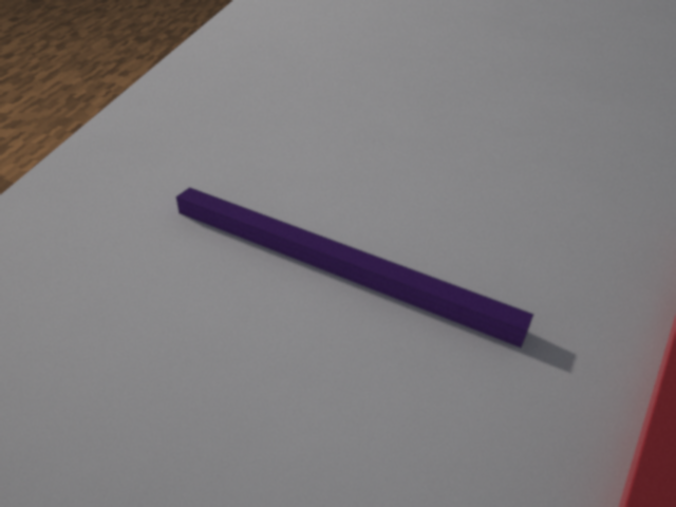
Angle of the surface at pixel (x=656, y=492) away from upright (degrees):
90
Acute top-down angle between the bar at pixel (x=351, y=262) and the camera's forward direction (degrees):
62
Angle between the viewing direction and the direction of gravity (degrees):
51
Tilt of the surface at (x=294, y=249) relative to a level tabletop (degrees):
90
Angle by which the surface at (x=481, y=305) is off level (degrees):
1
